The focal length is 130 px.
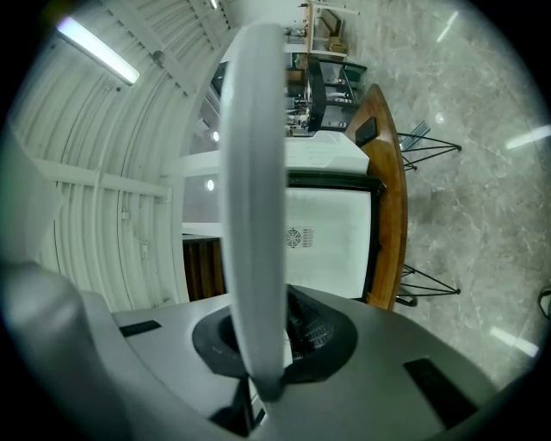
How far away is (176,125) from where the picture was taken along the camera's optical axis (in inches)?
54.15

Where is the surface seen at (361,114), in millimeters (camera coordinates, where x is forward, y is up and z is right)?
(430, 476, 377)

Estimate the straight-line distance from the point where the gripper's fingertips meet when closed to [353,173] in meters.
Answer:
0.385

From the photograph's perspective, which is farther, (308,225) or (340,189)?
(308,225)

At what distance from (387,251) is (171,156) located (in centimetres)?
230.8

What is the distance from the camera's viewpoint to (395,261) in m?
0.287

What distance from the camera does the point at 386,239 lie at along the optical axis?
336 millimetres

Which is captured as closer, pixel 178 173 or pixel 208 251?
pixel 178 173

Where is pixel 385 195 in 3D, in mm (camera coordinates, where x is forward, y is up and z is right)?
(349, 79, 350)

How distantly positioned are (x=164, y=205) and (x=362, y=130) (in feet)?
6.829

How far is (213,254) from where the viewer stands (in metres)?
2.160

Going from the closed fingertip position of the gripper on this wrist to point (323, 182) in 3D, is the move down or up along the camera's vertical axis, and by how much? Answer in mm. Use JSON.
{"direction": "up", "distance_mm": 161}

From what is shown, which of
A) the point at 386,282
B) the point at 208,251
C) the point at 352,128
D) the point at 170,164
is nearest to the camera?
the point at 386,282

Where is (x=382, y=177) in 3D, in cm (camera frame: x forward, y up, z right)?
(35.7, 14.0, 35.4)

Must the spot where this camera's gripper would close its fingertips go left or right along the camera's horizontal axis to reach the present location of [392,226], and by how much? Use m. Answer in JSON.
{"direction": "right", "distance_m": 0.351}

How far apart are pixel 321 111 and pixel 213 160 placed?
4.403ft

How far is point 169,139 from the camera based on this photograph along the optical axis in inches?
53.93

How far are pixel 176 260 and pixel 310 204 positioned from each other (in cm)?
187.0

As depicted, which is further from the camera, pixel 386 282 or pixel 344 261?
pixel 344 261

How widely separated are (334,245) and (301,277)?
21.7 centimetres

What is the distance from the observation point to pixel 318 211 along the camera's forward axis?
585 millimetres

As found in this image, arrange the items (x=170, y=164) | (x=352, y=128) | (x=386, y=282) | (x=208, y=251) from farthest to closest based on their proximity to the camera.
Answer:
(x=208, y=251)
(x=170, y=164)
(x=352, y=128)
(x=386, y=282)

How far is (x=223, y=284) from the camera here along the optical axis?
220.2 centimetres

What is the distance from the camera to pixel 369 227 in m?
0.375

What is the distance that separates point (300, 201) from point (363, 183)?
0.957ft

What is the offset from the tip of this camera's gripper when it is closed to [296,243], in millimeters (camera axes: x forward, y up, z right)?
(490, -59, 96)

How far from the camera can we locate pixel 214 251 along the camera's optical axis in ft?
7.049
